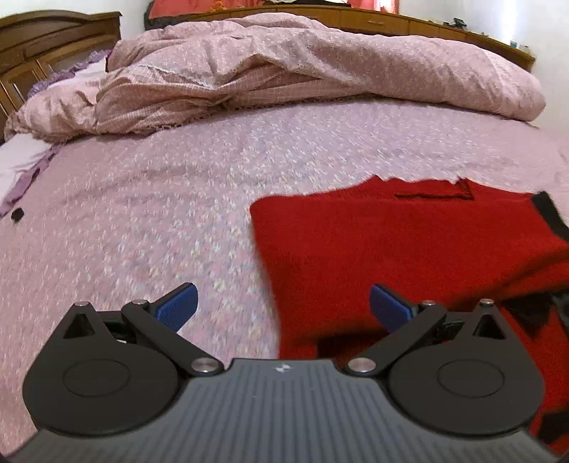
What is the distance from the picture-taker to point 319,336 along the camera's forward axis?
15.7 cm

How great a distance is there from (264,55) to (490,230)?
48.1 centimetres

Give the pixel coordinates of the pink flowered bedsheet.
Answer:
[160, 221]

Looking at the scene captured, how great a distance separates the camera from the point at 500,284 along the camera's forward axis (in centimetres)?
16.8

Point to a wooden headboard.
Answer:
[42, 42]

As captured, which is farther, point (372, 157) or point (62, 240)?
point (372, 157)

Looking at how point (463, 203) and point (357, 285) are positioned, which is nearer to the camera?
point (357, 285)

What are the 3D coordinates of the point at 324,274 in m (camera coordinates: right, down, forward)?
(0.029, 0.036, 0.184)

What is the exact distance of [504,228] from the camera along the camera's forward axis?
0.687ft

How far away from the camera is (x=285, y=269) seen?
0.616 feet

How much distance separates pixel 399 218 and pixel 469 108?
0.61 meters

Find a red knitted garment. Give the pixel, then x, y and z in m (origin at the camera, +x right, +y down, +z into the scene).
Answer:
(391, 256), at (0.085, 0.026, 0.198)

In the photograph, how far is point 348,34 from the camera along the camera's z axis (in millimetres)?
484

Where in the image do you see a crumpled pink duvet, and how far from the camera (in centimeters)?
(284, 71), 48.9 centimeters

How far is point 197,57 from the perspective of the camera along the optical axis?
1.622ft

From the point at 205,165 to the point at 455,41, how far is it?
89.4 centimetres

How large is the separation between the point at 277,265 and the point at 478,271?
0.555 ft

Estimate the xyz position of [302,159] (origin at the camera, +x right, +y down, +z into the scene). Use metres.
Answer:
(0.027, -0.094, 0.380)

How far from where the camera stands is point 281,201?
0.820 feet

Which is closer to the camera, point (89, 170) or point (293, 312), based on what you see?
point (293, 312)

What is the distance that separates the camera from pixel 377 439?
3.6 cm
